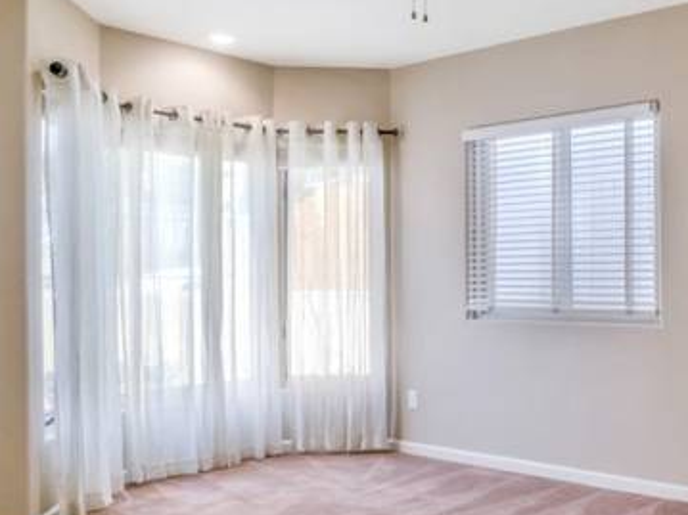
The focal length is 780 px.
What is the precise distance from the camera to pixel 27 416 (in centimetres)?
407

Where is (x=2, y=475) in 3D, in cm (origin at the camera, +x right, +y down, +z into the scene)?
(-155, 103, 399)

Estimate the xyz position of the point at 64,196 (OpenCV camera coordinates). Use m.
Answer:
(-1.37, -0.31, 4.31)

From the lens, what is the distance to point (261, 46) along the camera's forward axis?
5272 millimetres

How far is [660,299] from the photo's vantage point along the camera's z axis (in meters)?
4.09

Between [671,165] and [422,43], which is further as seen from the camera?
[422,43]

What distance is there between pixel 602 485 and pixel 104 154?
11.1 ft

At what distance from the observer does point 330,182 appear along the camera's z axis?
5554 mm

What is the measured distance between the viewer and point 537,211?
4.72 metres

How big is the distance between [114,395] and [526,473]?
2437mm

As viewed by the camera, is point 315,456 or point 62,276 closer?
point 62,276

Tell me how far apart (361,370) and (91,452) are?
5.95 ft

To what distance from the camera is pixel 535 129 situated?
15.5 feet

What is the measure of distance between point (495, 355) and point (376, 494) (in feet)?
3.86

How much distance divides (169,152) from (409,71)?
170cm

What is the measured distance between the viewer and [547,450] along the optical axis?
4651 mm

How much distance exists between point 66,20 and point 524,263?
2880 millimetres

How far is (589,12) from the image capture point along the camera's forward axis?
4298 mm

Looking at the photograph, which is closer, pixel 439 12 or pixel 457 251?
pixel 439 12

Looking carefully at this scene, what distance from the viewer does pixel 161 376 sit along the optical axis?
5057 mm

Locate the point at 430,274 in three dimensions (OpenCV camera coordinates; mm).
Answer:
(611, 120, 5385)
